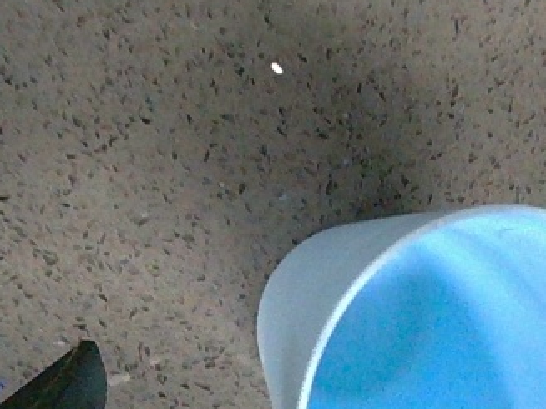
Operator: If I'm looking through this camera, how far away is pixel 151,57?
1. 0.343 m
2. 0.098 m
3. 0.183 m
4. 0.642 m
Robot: 3. 0.183 m
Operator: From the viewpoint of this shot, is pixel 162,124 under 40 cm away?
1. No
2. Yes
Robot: 2. Yes
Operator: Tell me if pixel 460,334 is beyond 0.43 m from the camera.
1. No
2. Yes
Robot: 1. No
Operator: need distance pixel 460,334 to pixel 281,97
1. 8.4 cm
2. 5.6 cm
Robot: 1. 8.4 cm
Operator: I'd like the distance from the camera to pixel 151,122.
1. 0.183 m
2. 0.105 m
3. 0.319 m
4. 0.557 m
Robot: 1. 0.183 m
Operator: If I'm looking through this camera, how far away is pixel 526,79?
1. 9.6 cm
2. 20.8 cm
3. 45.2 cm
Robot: 2. 20.8 cm
